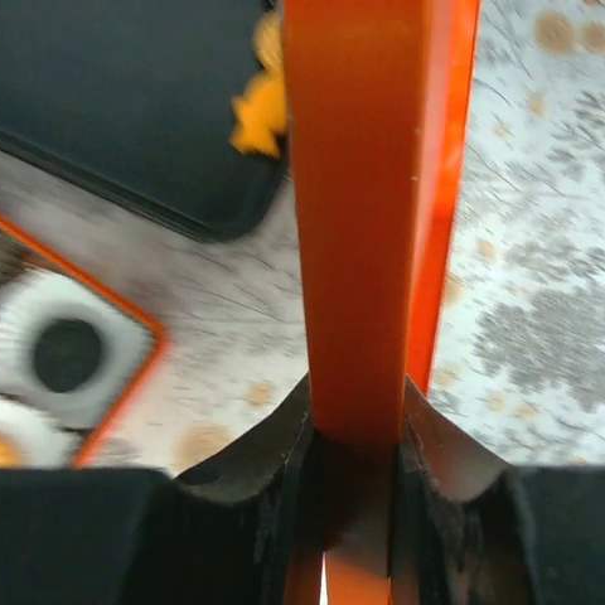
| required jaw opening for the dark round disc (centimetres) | 4 |
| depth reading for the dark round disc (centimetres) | 34 |
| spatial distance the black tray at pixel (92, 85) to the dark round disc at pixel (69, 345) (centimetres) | 17 |
